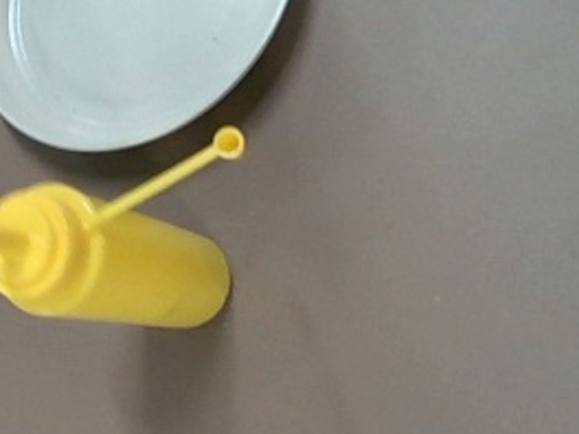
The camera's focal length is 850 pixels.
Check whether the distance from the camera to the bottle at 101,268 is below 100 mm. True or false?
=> false
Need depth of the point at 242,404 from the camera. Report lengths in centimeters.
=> The point at 242,404 sits about 40.4 cm away.
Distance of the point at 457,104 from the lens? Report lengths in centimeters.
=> Looks like 40.4 cm.
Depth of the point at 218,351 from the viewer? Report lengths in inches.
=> The camera is 16.3 in from the point at 218,351.
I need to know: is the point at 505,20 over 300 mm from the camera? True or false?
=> true
